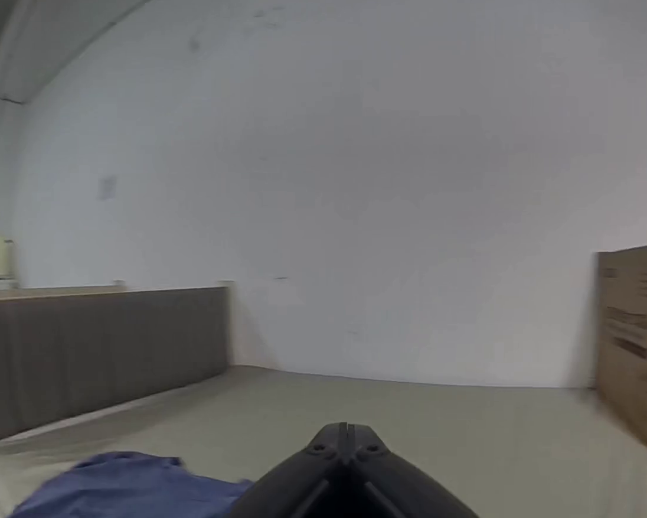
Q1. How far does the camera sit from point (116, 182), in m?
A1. Approx. 1.898 metres

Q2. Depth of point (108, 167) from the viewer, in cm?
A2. Approx. 195.0 centimetres

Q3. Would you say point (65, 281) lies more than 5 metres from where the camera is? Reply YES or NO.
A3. NO

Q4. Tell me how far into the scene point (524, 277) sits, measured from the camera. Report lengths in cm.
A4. Approx. 106.1 centimetres

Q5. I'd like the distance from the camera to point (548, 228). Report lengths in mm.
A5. Approx. 1032 millimetres

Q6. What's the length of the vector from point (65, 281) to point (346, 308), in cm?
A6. Approx. 227.6 centimetres

